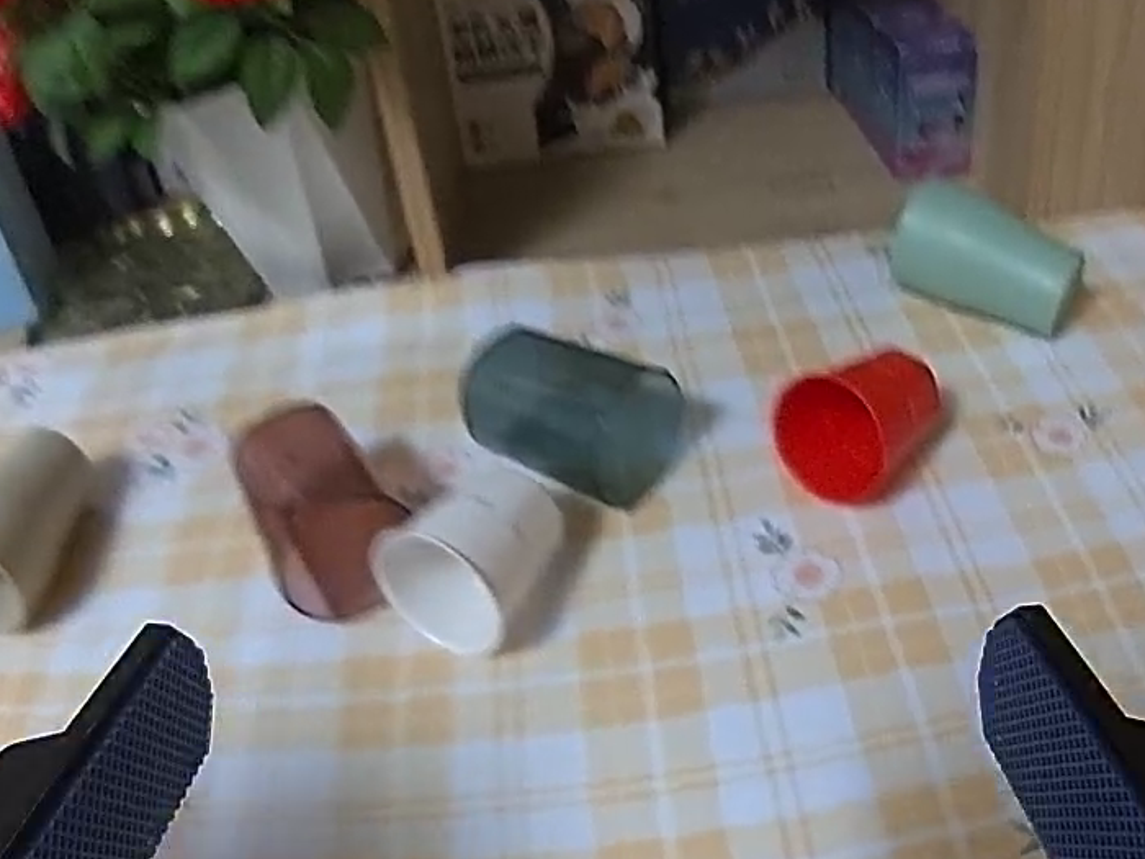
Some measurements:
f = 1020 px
<question>Longest side of the white cup seen at (470, 552) — how long?</question>
<answer>about 9 centimetres</answer>
<question>How wide must the gripper open to fit around the white cup seen at (470, 552)?</question>
<answer>about 6 centimetres</answer>
<question>Please report the distance between the lens and the grey-green cup seen at (960, 249).</question>
<answer>about 56 centimetres</answer>
